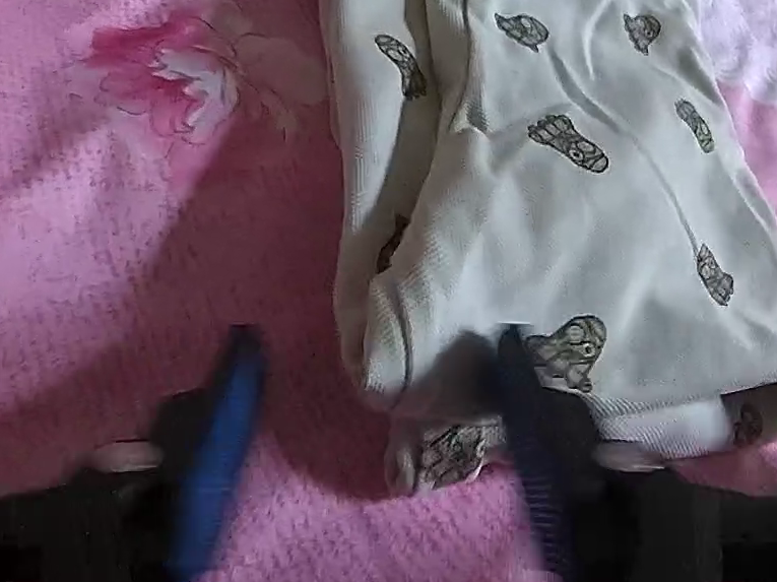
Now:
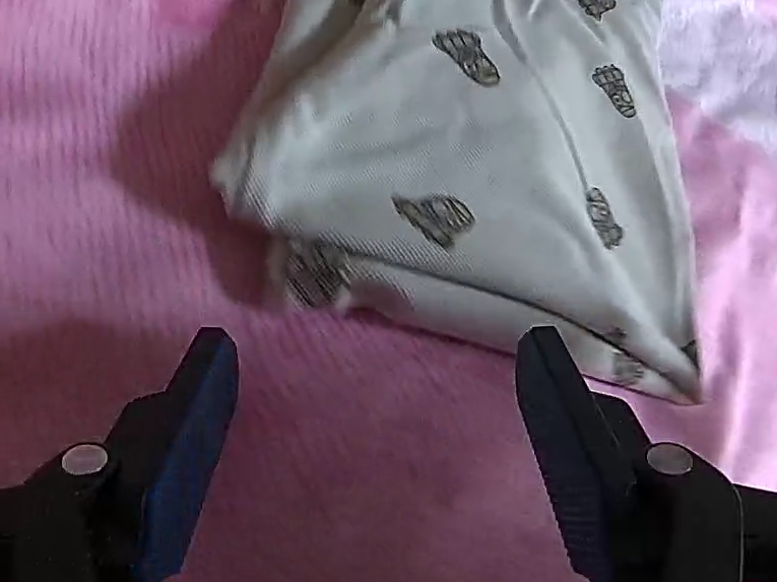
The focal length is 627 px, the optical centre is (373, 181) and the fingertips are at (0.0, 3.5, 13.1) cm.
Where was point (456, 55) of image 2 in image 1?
[558, 145]
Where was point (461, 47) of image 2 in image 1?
[558, 134]
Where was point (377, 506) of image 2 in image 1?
out of view
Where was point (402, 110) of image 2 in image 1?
[532, 226]
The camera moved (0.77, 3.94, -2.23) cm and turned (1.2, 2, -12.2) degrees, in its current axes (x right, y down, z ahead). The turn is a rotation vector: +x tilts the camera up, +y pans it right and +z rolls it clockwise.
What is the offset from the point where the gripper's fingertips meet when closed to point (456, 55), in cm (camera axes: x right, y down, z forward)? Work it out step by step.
In image 1: (558, 145)
Lens distortion: small
With the camera's turn undone = (558, 145) rotated by (-1.2, -2, 12.2) degrees = (537, 196)
Shift in y = 196 - 55 = 141 px
Pixels from centre = 196 - 181 = 15 px
Depth = (focal length · move down - pixels from centre · move ahead) / shift = (627 · 3.94 - 15 · (-2.23)) / 141 = (2470.38 - (-33.45)) / 141 = 2503.83 / 141 = 17.8 cm
Right of the camera = (x - centre x) · depth / focal length = (456 - 373) · 17.8 / 627 = 2.4 cm
Down from the camera = (y - centre y) · depth / focal length = (55 - 181) · 17.8 / 627 = -3.6 cm
From the fingertips = (right, down, depth) - fingertips = (2.4, -3.6, 17.8) - (0.0, 3.5, 13.1) = (2.4, -7.1, 4.7) cm
Between the fingers? no
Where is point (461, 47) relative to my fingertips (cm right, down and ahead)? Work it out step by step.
In image 1: (558, 134)
Lens distortion: small
With the camera's turn undone = (558, 134) rotated by (-1.2, -2, 12.2) degrees = (539, 185)
Shift in y = 185 - 47 = 138 px
Pixels from centre = 185 - 181 = 4 px
Depth = (focal length · move down - pixels from centre · move ahead) / shift = (627 · 3.94 - 4 · (-2.23)) / 138 = (2470.38 - (-8.92)) / 138 = 2479.3 / 138 = 18.0 cm
Right of the camera = (x - centre x) · depth / focal length = (461 - 373) · 18.0 / 627 = 2.5 cm
Down from the camera = (y - centre y) · depth / focal length = (47 - 181) · 18.0 / 627 = -3.8 cm
From the fingertips = (right, down, depth) - fingertips = (2.5, -3.8, 18.0) - (0.0, 3.5, 13.1) = (2.5, -7.3, 4.9) cm
Between the fingers? no
